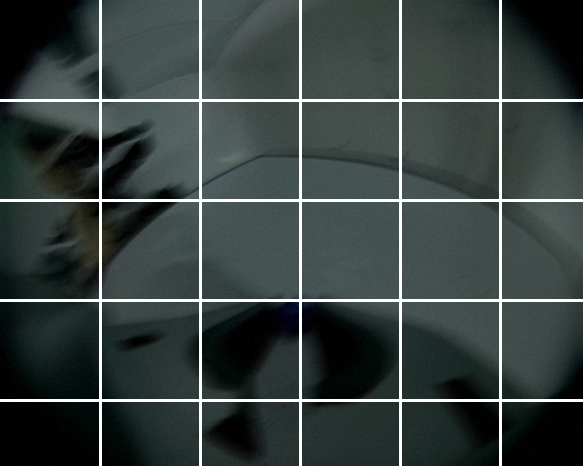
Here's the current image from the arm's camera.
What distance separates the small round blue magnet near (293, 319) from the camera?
About 9.7 cm.
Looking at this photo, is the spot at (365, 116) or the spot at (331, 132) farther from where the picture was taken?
The spot at (331, 132).
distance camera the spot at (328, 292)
About 11.0 cm.
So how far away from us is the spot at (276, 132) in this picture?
About 258.2 cm.
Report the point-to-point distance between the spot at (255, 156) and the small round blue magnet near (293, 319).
About 307.0 cm.
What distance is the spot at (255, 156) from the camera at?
About 258.8 cm.
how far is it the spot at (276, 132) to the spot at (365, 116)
About 182.2 cm.
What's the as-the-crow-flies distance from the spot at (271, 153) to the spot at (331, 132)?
About 222.5 cm.
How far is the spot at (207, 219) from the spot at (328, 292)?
About 26.2 cm.
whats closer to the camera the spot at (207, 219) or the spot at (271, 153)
The spot at (207, 219).
